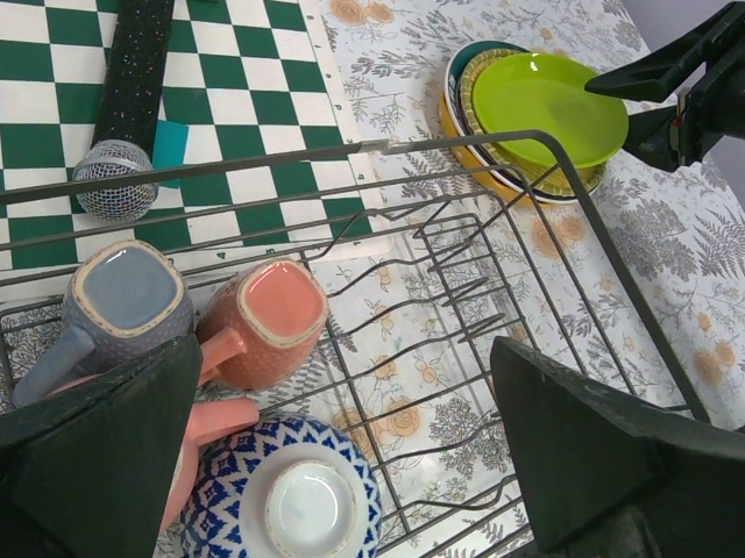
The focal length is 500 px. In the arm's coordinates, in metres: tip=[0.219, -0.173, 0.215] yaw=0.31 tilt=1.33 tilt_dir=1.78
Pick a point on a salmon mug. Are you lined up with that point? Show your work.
Salmon mug: at (259, 328)
Spot straight below the gripper: (250, 419)
Offset right in the picture ≈ -0.007 m
Offset up in the picture ≈ 0.036 m
Picture right, in the arm's axes = (cos(yaw), sin(yaw)) = (cos(0.31), sin(0.31)) = (0.952, 0.305)
Picture up, in the arm's axes = (-sin(yaw), cos(yaw)) = (-0.305, 0.952)
Move = offset right * picture right + offset up * picture up = -0.007 * (0.952, 0.305) + 0.036 * (-0.305, 0.952) = (-0.018, 0.032) m
New position = tip + move = (0.219, -0.173) + (-0.018, 0.032) = (0.201, -0.141) m
Distance to move = sqrt((-0.018)^2 + 0.032^2) = 0.037 m
Lined up (within 0.02 m)? 0.037 >= 0.02, so no
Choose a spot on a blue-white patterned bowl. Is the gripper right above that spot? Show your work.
Blue-white patterned bowl: at (283, 502)
Spot straight below the gripper: (250, 419)
Offset right in the picture ≈ 0.019 m
Offset up in the picture ≈ -0.041 m
Picture right, in the arm's axes = (cos(yaw), sin(yaw)) = (cos(0.31), sin(0.31)) = (0.952, 0.305)
Picture up, in the arm's axes = (-sin(yaw), cos(yaw)) = (-0.305, 0.952)
Move = offset right * picture right + offset up * picture up = 0.019 * (0.952, 0.305) + (-0.041) * (-0.305, 0.952) = (0.031, -0.033) m
New position = tip + move = (0.219, -0.173) + (0.031, -0.033) = (0.250, -0.206) m
Distance to move = sqrt(0.031^2 + (-0.033)^2) = 0.045 m
Lined up (within 0.02 m)? 0.045 >= 0.02, so no
